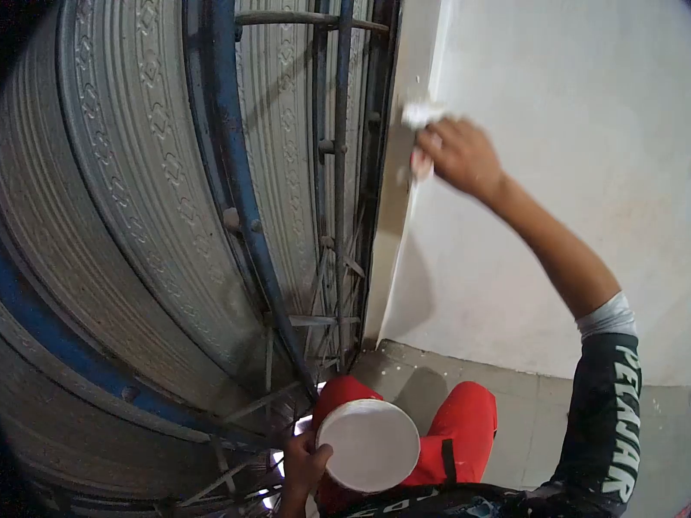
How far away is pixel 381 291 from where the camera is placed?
0.72 m

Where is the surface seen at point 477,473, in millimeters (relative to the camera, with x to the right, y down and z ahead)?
(293, 507, 409)

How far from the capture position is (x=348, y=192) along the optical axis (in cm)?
50.3

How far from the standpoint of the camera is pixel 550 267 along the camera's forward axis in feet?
0.82

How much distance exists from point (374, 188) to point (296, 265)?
0.660ft

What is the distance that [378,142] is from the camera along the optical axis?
1.359 ft

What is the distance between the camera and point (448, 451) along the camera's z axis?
18.49 inches

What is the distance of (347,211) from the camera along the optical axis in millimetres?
536

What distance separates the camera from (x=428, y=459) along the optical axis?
0.47 metres

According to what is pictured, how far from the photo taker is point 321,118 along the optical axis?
0.918 feet

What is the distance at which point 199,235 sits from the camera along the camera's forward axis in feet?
0.70

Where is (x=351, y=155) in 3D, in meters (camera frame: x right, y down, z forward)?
(0.007, -0.183, 0.447)

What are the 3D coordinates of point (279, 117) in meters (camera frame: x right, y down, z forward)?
(-0.078, -0.160, 0.266)

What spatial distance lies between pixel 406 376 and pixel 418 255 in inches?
20.58
